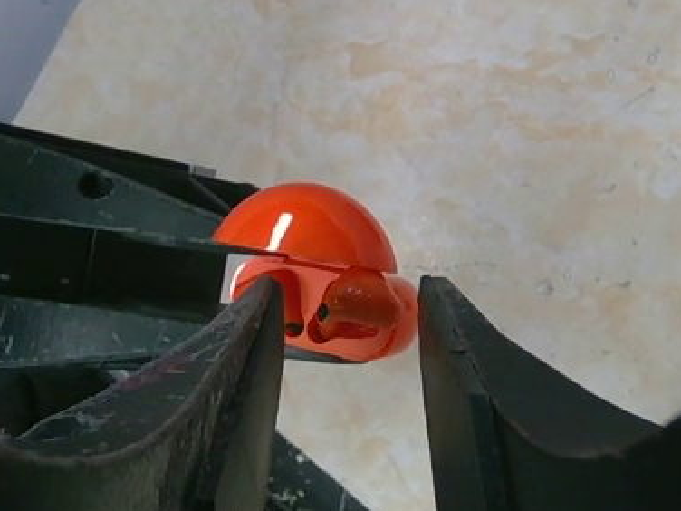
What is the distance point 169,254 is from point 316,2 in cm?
33.8

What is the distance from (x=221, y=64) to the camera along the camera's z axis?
552 mm

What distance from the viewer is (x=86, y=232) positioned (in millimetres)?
219

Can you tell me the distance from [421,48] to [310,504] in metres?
0.301

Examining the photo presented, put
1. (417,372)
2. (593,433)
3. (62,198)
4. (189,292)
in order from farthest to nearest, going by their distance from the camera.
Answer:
(417,372) > (189,292) > (62,198) > (593,433)

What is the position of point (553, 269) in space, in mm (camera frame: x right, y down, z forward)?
(120, 7, 398)

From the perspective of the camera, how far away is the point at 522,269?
40.7 centimetres

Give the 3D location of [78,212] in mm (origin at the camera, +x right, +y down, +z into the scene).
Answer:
(-70, -12, 194)

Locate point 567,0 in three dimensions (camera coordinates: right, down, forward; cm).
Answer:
(14.0, -15.7, 41.9)

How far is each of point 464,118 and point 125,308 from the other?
11.48 inches

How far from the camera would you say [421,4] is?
47.0cm

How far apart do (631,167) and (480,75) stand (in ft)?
0.368

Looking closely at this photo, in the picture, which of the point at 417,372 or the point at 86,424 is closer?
the point at 86,424

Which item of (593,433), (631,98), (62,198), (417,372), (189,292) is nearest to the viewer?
(593,433)

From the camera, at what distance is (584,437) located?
2.69 inches

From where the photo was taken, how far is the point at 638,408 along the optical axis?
1.200 ft

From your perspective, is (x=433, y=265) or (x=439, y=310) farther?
(x=433, y=265)

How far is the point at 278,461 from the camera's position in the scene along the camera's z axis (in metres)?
0.476

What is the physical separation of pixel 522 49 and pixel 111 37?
0.378 m

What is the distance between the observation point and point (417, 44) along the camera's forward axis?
46.6cm

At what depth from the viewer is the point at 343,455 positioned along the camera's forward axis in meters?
0.445

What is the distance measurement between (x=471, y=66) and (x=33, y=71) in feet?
1.600

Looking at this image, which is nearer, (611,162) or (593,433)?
(593,433)
